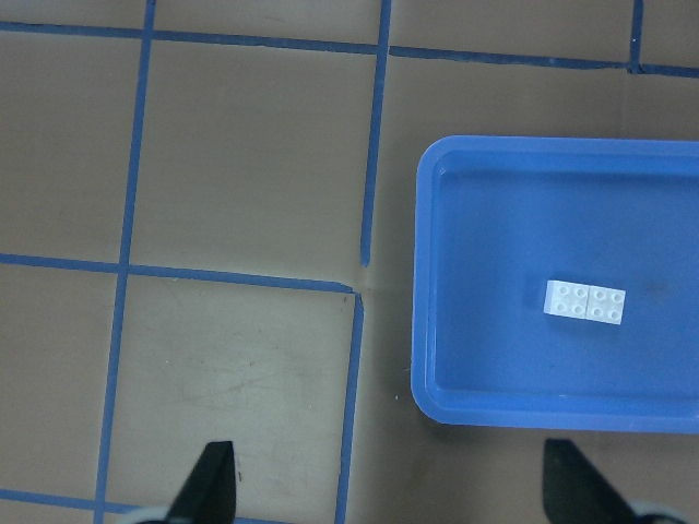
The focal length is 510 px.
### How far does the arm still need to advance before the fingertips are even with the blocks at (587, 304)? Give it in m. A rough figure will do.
0.31 m

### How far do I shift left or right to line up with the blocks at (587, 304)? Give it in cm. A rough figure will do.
Right: 20 cm

